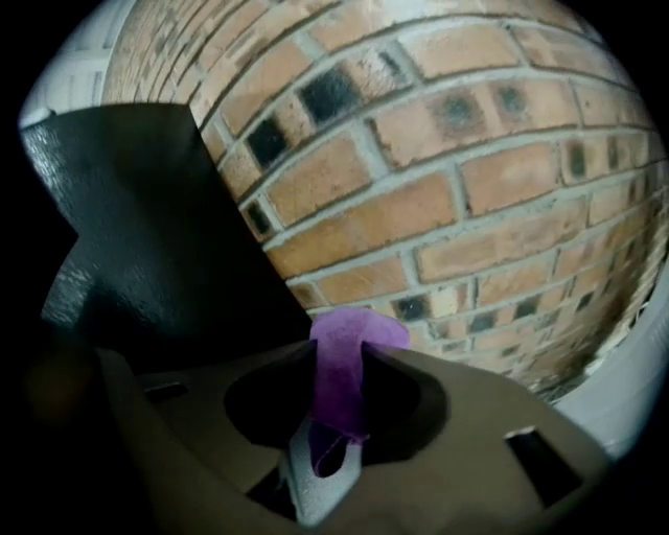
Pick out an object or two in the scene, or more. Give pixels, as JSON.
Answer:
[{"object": "purple cloth", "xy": [354, 326]}]

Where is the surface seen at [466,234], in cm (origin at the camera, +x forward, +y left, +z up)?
(12.4, -12.4, 2.8)

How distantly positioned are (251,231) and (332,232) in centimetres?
11.4

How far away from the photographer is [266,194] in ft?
0.523

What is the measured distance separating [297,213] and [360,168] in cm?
7.9

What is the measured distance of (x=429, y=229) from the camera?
0.133 m

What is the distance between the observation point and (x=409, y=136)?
0.098 metres

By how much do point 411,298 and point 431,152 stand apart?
0.509 ft

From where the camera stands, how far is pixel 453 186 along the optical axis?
0.108 m

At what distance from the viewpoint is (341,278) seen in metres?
0.192

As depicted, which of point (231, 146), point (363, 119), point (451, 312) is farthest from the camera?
point (451, 312)

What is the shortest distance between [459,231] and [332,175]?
129 mm

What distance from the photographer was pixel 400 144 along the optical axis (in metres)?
0.104

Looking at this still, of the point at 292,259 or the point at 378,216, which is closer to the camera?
the point at 378,216

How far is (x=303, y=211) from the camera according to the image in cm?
15.9

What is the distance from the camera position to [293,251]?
191 mm

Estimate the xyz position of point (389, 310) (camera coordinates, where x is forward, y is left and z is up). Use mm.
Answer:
(199, -71, -63)

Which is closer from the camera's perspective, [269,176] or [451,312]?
[269,176]
